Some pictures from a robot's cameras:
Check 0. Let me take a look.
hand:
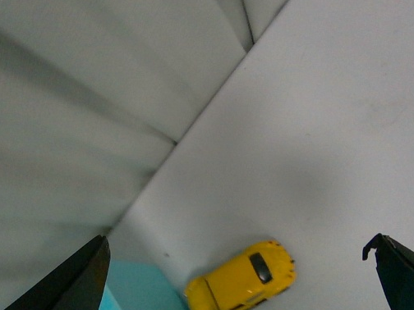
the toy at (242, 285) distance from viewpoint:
264 millimetres.
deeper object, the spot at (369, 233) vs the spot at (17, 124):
The spot at (369, 233).
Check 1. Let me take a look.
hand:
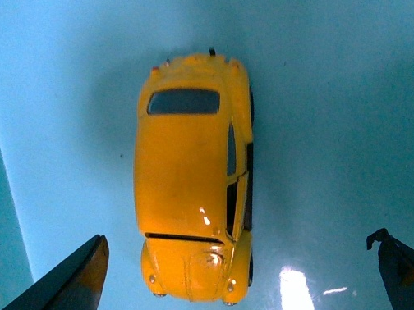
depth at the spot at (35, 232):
180 millimetres.
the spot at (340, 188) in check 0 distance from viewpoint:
295 millimetres.
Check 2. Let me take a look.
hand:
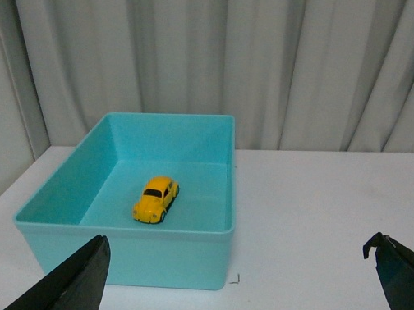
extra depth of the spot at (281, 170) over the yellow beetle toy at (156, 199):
175 millimetres.
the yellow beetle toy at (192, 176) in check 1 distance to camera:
110 millimetres.
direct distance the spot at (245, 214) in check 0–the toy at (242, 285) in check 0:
78 millimetres.
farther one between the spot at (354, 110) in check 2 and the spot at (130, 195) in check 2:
The spot at (354, 110) in check 2.
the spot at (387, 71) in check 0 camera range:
306 millimetres.
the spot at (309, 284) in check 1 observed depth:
150 millimetres.
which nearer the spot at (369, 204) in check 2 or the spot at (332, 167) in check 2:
The spot at (369, 204) in check 2.
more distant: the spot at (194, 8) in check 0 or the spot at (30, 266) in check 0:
The spot at (30, 266) in check 0.
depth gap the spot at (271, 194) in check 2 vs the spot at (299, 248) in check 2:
122 millimetres.
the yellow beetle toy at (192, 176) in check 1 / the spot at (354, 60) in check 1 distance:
84 millimetres.
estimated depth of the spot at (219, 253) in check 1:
117 millimetres.
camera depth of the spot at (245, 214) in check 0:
325 millimetres.
